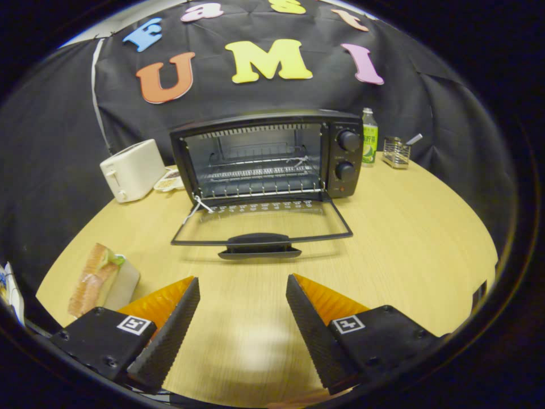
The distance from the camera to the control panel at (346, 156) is 30.5 cm.
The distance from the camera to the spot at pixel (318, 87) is 62.1 cm.
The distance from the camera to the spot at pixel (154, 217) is 35.4 cm.
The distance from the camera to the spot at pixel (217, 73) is 56.1 cm.
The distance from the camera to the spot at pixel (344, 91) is 62.5 cm.
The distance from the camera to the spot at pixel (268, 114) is 25.7 cm.
